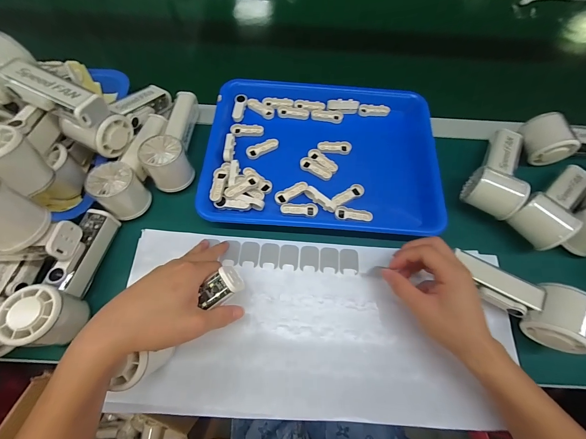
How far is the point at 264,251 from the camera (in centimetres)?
35.2

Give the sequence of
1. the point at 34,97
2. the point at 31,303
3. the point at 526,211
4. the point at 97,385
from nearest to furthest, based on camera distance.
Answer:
the point at 97,385, the point at 31,303, the point at 34,97, the point at 526,211

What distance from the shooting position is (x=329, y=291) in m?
0.33

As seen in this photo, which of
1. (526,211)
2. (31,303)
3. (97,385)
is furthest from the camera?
(526,211)

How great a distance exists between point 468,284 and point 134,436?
3.196 feet

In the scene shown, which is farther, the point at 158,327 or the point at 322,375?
the point at 322,375

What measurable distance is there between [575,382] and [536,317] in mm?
232

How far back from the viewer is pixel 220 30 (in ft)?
2.99

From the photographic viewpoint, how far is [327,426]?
0.37 meters

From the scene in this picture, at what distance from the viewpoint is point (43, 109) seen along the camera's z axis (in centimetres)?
30.7

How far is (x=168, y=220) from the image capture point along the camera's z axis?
1.215ft

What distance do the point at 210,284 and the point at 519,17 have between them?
0.83 m

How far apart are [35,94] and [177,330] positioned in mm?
305

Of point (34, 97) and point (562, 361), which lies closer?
point (34, 97)

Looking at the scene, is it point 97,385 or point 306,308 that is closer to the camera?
point 97,385

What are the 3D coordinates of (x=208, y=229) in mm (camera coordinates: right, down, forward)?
(-118, 14, 372)

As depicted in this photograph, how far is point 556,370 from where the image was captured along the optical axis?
414 mm

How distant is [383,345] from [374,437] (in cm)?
15.3

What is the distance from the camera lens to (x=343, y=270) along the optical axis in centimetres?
34.5

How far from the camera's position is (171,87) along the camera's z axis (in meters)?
1.00

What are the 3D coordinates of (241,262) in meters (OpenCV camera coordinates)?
(-0.067, 0.056, 0.345)

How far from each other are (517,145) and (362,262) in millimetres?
295

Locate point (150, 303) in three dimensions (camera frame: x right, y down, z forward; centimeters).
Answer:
(-11.9, 7.0, 22.1)
